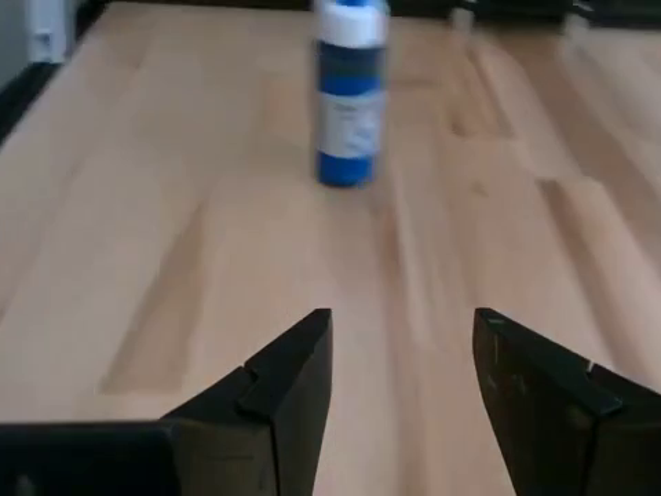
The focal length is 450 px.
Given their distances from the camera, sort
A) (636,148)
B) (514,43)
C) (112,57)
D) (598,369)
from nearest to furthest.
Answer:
1. (598,369)
2. (636,148)
3. (112,57)
4. (514,43)

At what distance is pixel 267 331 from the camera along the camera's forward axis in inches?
7.77

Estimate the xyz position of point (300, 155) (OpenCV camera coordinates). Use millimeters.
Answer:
(-17, -57, 276)

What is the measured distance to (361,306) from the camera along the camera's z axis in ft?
0.676

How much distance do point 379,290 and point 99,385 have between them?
12.3 centimetres

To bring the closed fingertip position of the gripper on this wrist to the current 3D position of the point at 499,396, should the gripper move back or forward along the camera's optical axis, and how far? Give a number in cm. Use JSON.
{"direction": "back", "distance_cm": 2.2}

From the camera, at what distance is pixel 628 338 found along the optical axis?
19.6cm

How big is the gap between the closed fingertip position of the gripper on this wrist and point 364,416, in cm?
8.1

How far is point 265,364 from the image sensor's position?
76 millimetres

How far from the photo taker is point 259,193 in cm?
25.3

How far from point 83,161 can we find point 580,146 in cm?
31.3

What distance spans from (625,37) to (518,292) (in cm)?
34.4

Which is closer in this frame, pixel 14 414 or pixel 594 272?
pixel 14 414

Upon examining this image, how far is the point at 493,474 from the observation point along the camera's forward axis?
0.160 metres

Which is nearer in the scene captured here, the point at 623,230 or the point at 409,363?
the point at 409,363

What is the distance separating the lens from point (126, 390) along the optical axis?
0.180 meters

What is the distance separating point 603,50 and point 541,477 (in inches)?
17.02

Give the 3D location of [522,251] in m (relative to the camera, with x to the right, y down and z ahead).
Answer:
(0.102, 0.002, 0.229)

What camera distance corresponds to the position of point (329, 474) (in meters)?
0.160

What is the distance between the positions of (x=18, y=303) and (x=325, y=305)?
135 millimetres

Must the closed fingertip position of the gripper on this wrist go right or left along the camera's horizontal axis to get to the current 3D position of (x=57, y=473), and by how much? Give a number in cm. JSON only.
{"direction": "left", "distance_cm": 4.2}

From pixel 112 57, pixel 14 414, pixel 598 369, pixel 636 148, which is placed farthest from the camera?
pixel 112 57

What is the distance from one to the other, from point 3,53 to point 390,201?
312mm

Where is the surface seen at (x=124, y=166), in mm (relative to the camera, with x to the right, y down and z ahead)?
(-118, -47, 266)

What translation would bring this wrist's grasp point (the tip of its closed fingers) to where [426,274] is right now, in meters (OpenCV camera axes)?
(0.028, -0.006, 0.111)

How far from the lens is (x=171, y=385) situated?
0.182m

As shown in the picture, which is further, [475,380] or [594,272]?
[594,272]
